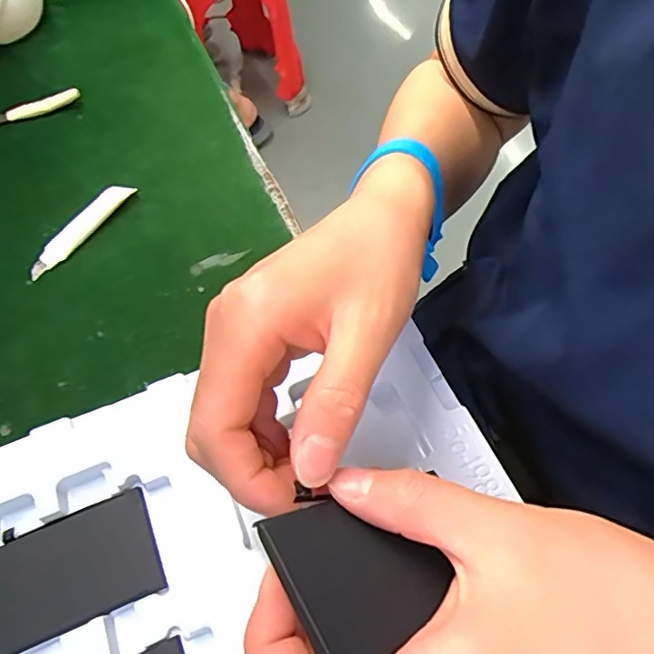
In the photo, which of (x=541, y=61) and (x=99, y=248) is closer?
(x=541, y=61)

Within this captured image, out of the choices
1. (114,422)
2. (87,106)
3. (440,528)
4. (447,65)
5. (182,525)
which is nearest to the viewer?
(440,528)

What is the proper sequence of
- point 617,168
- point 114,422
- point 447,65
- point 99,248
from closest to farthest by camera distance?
point 617,168 < point 114,422 < point 447,65 < point 99,248

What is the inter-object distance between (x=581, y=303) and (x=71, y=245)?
32.5 centimetres

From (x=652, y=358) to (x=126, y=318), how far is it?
0.950 ft

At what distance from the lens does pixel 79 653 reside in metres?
0.237

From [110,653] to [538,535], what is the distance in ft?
0.625

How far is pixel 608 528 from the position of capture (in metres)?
0.166

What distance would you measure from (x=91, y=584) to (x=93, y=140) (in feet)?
1.096

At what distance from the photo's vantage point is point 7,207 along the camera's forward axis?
40.3 cm

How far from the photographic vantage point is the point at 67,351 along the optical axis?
33.9 centimetres

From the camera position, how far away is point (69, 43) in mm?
495

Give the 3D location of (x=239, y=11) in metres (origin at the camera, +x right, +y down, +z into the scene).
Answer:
(-0.250, -0.904, 1.573)

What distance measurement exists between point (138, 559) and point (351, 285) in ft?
0.553

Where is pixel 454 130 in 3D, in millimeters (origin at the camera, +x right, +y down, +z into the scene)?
(76, -118, 330)

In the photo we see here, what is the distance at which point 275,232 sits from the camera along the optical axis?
383mm

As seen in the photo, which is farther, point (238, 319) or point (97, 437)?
point (97, 437)

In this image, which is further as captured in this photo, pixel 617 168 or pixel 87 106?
pixel 87 106

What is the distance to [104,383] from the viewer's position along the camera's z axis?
32.8cm

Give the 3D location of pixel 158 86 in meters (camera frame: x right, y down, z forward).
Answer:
(-0.145, -0.207, 0.474)

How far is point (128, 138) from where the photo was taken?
0.435 m

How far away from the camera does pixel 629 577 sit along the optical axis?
15.5 cm

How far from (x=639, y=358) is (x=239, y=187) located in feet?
0.974
